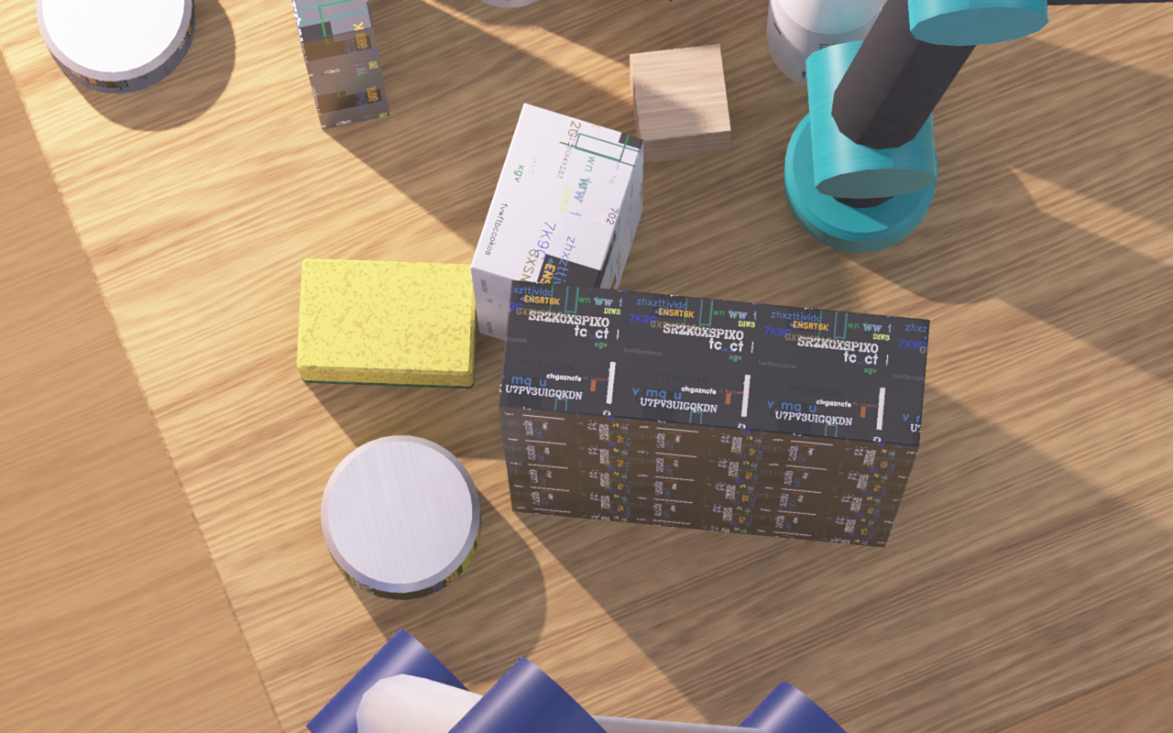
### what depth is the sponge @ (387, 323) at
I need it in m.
2.47 m

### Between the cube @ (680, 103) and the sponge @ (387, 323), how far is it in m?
0.20 m

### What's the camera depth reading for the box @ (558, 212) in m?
2.36 m

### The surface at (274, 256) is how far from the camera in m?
2.52 m

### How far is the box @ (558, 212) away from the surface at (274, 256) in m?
0.22 m

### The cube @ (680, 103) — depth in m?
2.48 m

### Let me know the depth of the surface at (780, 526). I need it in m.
2.45 m

